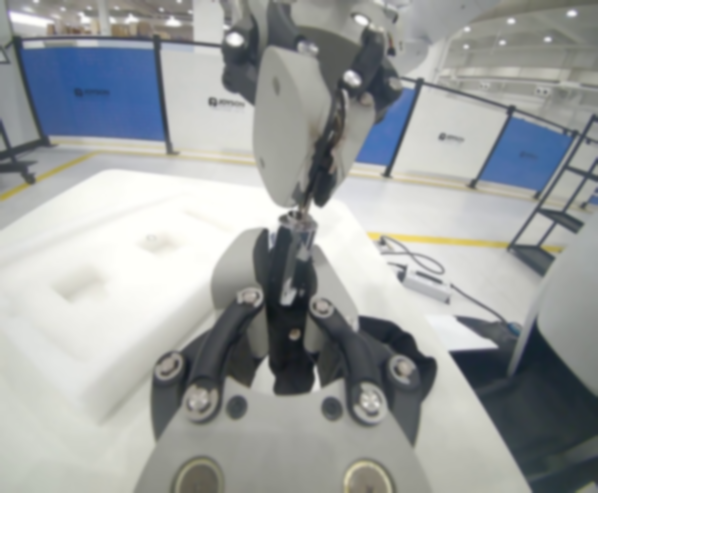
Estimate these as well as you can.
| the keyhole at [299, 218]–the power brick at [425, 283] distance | 134.9 cm |
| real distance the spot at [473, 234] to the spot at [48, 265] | 263.2 cm |
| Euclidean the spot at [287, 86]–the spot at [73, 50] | 353.5 cm |
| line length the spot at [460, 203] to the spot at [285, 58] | 327.9 cm |
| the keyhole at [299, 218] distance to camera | 10.9 cm |
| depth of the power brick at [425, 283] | 120.6 cm |
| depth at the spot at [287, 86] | 6.9 cm |
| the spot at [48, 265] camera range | 21.0 cm |
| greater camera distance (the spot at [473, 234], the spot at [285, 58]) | the spot at [473, 234] |
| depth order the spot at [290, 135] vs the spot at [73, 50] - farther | the spot at [73, 50] |
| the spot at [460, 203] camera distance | 256.6 cm |
